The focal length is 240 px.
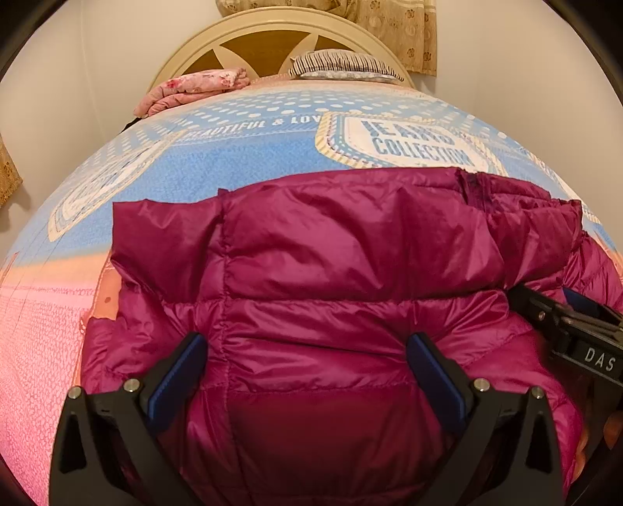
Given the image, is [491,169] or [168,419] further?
[491,169]

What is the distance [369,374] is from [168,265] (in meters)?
0.120

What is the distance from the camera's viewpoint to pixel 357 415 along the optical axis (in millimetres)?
89

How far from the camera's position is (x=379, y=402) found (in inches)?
3.68

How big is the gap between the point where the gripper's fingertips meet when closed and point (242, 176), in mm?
178

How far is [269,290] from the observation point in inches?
4.49

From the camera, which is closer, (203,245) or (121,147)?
(203,245)

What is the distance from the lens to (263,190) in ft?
0.419

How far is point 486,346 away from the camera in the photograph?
100 mm

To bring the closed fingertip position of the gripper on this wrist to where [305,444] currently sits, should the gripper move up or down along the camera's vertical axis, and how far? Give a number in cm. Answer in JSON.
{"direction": "down", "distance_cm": 4.1}

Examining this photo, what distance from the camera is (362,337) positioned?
0.109 meters

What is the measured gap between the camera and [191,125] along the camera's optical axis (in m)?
0.429

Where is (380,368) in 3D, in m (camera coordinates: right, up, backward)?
(0.037, -0.050, -0.104)

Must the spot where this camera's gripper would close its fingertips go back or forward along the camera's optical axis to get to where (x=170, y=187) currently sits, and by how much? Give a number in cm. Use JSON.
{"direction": "forward", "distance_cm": 10.2}

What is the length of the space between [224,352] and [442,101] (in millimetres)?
1030

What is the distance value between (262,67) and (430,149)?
1.330 m

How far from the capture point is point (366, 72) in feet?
2.908

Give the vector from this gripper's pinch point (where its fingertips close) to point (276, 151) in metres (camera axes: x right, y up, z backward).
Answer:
(-0.034, 0.177, -0.142)

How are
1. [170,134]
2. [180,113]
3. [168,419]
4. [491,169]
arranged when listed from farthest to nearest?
1. [180,113]
2. [170,134]
3. [491,169]
4. [168,419]

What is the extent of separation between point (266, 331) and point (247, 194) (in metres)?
0.074

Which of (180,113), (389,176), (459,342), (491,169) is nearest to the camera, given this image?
(459,342)

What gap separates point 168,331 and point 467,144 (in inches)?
19.37

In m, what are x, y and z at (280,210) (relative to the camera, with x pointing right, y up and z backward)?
(-0.012, 0.028, -0.119)

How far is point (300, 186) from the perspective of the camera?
0.403 ft

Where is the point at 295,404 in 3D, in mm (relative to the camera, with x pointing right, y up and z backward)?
(-4, -63, -95)

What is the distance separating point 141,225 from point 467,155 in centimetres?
41.9

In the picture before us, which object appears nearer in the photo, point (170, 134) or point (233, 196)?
point (233, 196)
